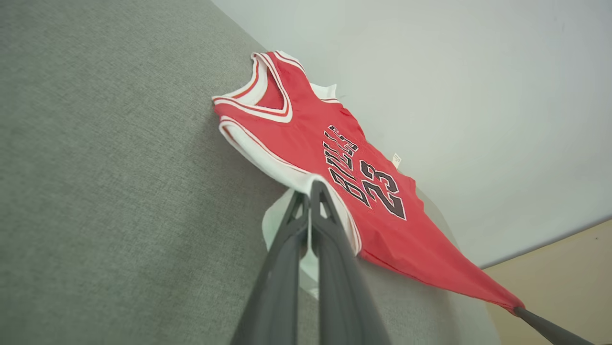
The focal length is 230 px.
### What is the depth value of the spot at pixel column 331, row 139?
34.0 cm, roughly.

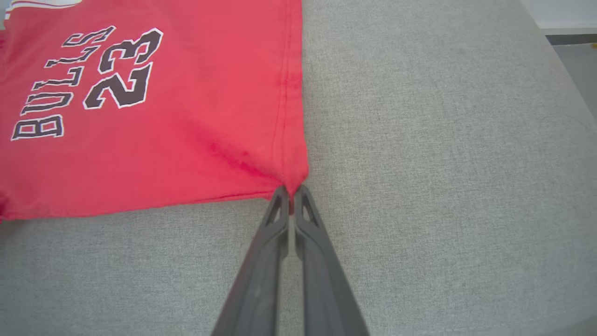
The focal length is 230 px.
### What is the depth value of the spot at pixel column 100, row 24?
24.9 cm, roughly.

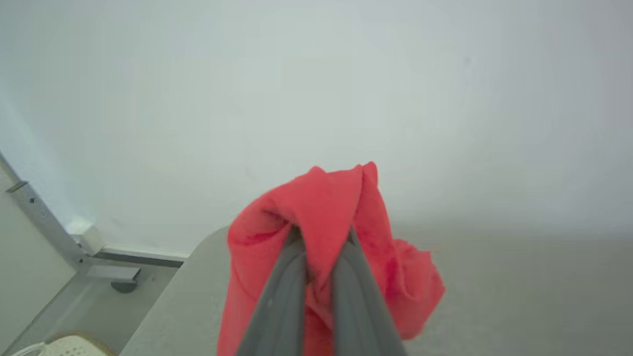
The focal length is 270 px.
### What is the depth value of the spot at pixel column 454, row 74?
42.2 cm, roughly.

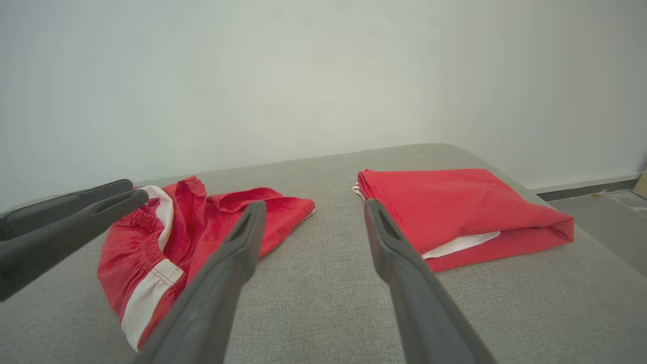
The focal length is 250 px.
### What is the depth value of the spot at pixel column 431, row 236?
24.7 cm, roughly.

